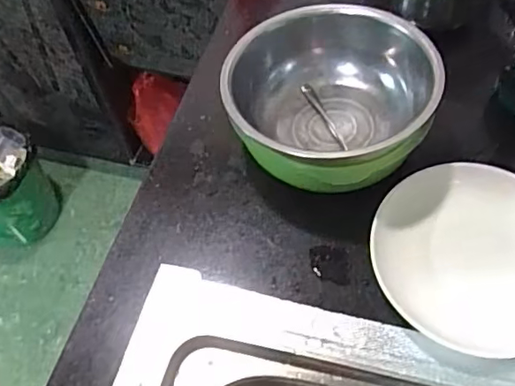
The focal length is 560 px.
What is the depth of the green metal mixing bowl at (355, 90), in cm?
64.7
